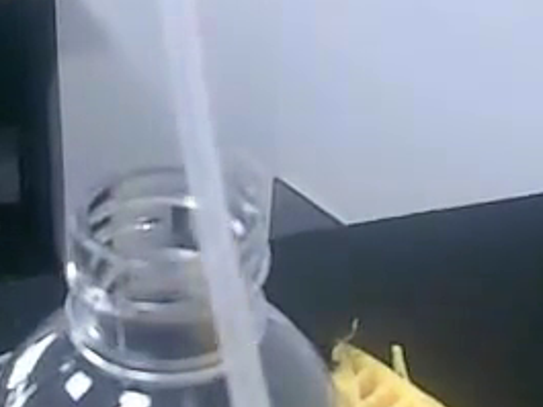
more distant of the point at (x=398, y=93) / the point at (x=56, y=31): The point at (x=56, y=31)
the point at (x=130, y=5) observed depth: 1.81 metres
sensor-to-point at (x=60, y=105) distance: 1.84 metres
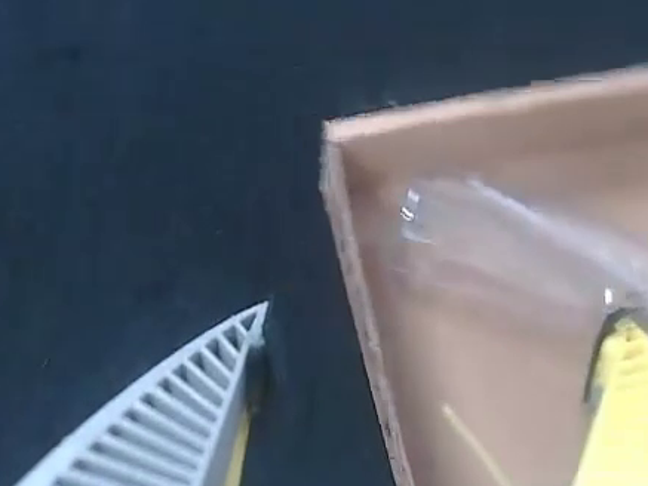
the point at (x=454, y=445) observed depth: 0.25 metres
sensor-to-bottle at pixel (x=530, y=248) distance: 0.27 metres
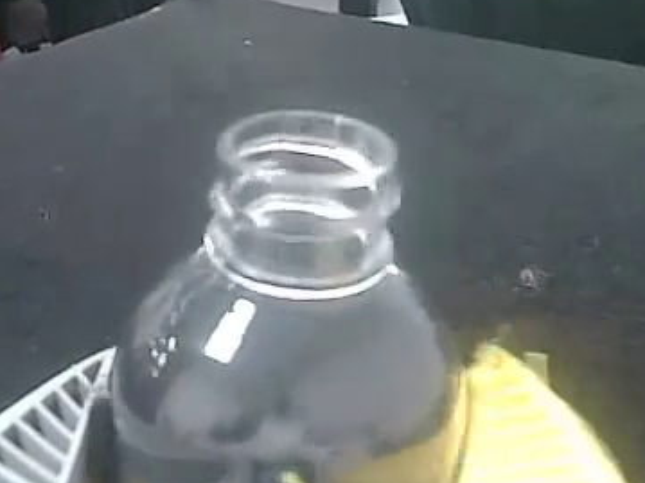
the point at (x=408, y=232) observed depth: 0.29 metres
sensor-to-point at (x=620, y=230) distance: 0.30 metres
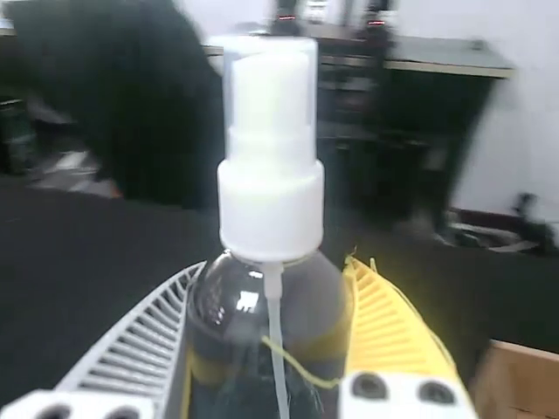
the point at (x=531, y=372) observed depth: 0.25 metres
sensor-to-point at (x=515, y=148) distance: 1.59 metres
